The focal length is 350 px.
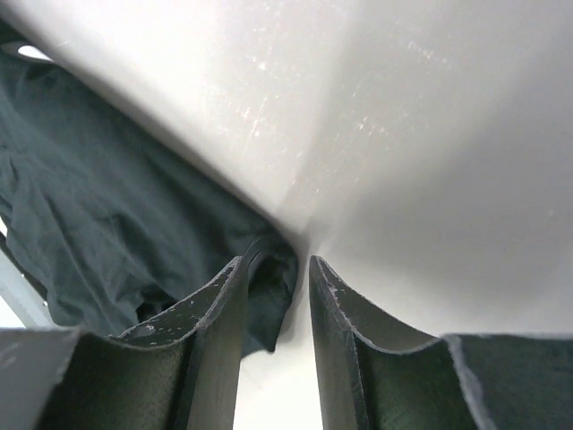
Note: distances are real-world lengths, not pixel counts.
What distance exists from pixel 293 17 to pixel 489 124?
3.15 inches

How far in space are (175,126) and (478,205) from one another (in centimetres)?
15.2

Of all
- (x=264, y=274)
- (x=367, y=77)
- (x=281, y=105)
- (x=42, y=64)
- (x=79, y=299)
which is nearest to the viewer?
(x=367, y=77)

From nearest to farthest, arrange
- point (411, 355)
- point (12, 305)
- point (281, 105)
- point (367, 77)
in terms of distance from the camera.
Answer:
point (411, 355) < point (367, 77) < point (281, 105) < point (12, 305)

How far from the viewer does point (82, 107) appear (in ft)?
0.660

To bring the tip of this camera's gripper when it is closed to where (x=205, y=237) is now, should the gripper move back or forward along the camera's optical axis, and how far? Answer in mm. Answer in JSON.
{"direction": "forward", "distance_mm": 33}

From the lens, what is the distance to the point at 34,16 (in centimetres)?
22.7

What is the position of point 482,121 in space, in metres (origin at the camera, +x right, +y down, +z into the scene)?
(0.062, -0.031, 0.110)

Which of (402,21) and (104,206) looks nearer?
(402,21)

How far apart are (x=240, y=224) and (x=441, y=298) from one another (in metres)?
0.097

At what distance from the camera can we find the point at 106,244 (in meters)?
0.247

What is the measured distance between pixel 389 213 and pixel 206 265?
0.099m

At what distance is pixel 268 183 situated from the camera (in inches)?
6.62

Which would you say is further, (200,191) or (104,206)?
(104,206)

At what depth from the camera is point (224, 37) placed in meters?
0.152

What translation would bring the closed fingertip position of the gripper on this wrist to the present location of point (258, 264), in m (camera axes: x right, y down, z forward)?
(-0.010, 0.003, 0.024)

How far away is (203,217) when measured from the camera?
0.597ft

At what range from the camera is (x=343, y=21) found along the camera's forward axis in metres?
0.122

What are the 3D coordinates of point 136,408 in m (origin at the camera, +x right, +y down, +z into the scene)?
(-0.019, 0.024, 0.044)

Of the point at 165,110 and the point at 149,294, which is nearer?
the point at 165,110

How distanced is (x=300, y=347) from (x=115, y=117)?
0.167m

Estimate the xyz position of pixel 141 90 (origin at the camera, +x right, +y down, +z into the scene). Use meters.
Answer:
(-0.081, -0.071, 0.194)

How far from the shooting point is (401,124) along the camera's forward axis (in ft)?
0.408

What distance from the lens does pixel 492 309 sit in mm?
130

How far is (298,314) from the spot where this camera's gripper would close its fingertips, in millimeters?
53

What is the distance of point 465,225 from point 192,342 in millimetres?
102

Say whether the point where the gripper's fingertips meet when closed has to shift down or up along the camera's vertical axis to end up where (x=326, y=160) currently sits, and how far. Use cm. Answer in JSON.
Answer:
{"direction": "up", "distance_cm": 4.4}
